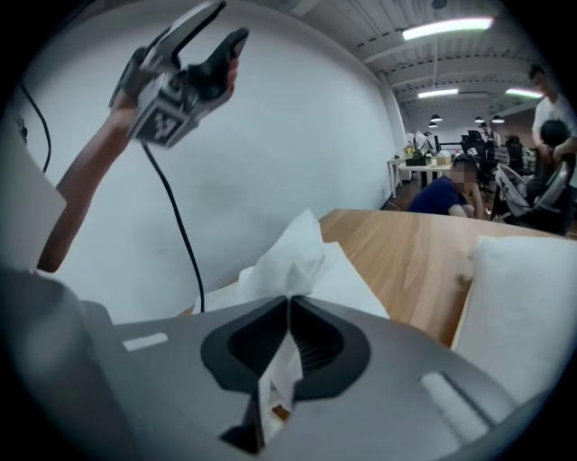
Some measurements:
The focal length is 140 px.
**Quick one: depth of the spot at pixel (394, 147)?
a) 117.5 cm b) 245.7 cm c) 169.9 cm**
b) 245.7 cm

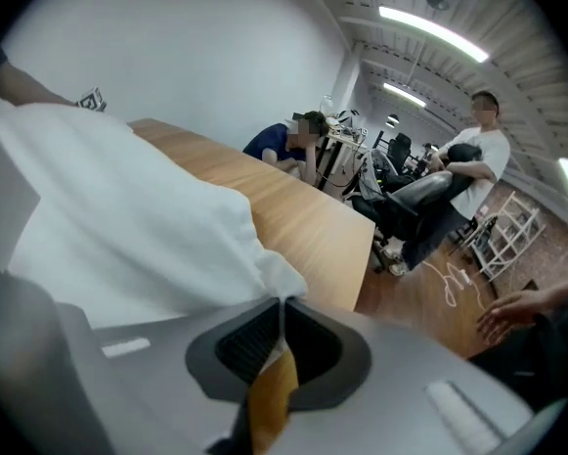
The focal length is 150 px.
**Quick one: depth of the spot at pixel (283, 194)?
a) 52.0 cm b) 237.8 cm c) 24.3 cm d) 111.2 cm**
c) 24.3 cm

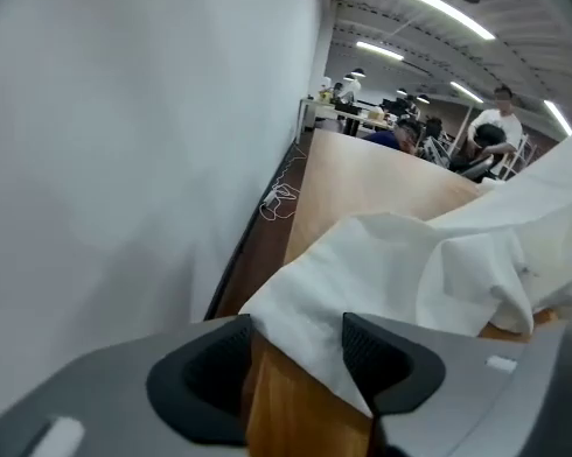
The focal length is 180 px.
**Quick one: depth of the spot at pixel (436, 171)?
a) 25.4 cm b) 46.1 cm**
b) 46.1 cm

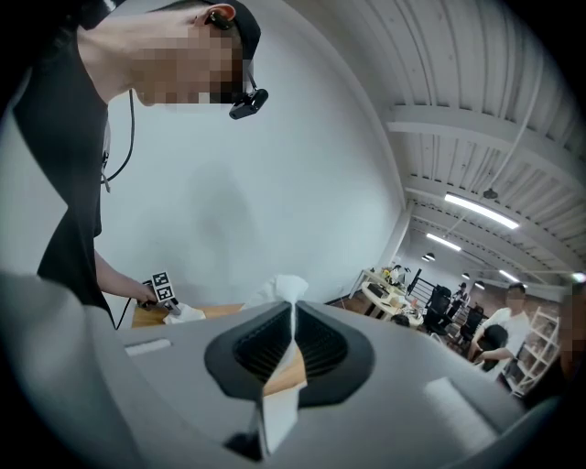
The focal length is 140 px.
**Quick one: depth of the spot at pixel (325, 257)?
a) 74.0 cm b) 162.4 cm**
b) 162.4 cm

